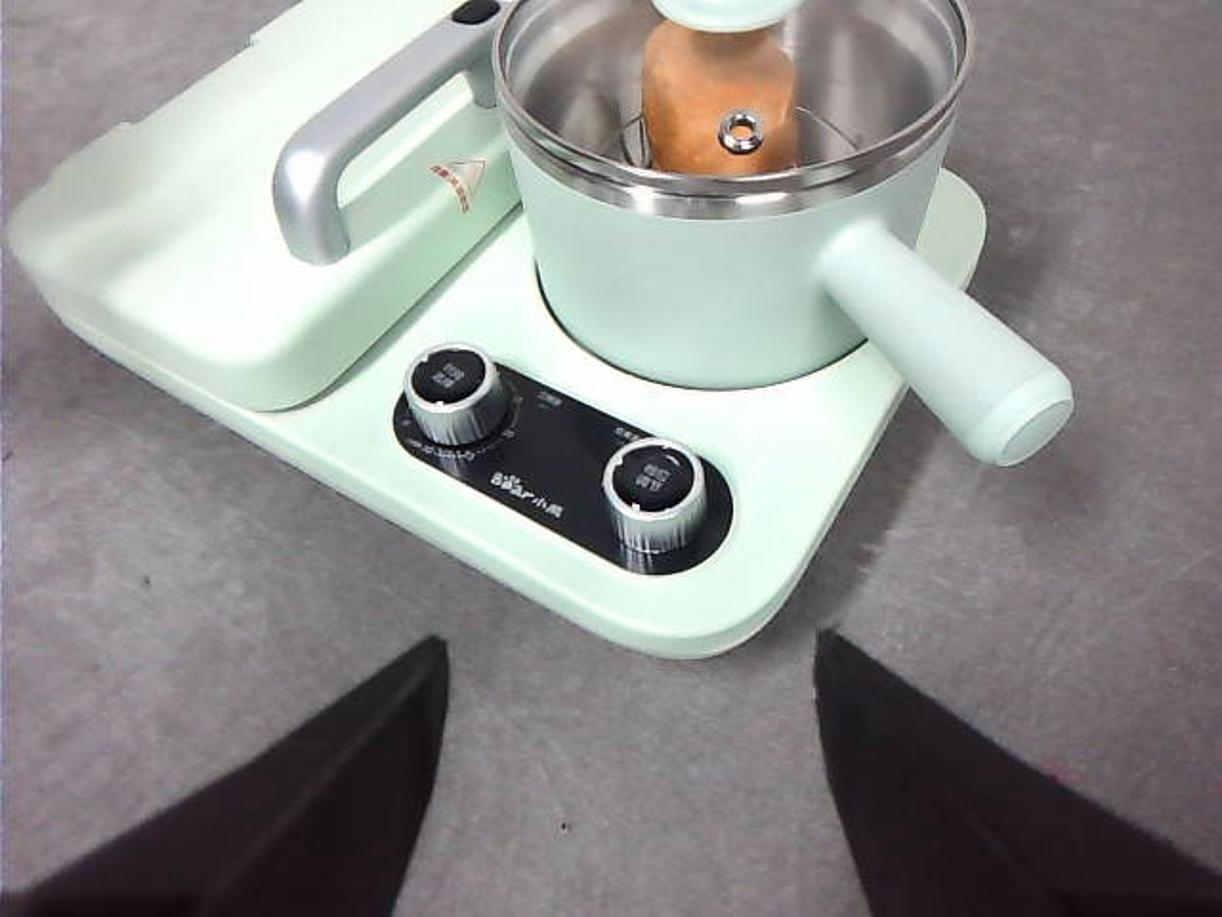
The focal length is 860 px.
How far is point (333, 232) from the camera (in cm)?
31.6
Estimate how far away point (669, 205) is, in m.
0.256
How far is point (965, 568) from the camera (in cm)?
33.1
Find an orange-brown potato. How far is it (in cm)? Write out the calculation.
Pixel: (711, 92)
Edge pixels: (644, 98), (795, 98)
Size in the image = 795 − 644 = 151 px
True size ≈ 5.2 cm
Distance = focal length × true size / size in the image = 860 × 5.2 / 151 = 29.6 cm
